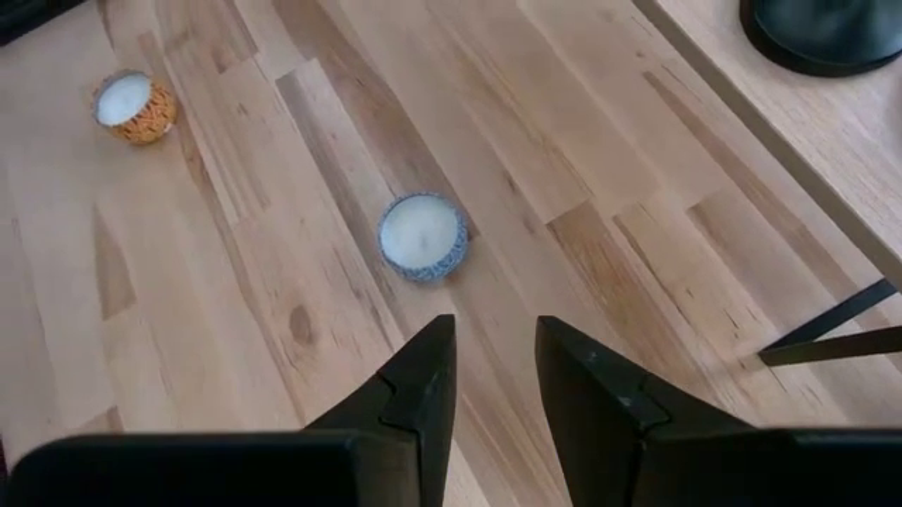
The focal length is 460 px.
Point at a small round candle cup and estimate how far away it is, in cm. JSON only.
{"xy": [136, 110], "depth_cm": 38.6}
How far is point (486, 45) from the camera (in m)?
0.398
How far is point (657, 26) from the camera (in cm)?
22.0
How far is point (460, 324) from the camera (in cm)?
33.2
